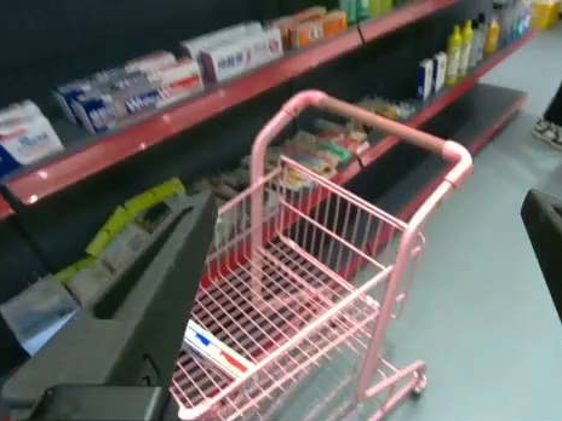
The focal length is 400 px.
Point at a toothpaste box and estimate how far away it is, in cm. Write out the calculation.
Location: (229, 59)
Endpoints: (237, 41), (248, 70)
Size in the image = sqrt((248 - 237)^2 + (70 - 41)^2) = 31 px
Real size ≈ 6.5 cm
Distance from the camera = focal length * real size / size in the image = 400 * 6.5 / 31 = 83.9 cm
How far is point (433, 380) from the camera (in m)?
1.268
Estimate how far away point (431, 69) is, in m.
1.587
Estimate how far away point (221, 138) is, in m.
1.241
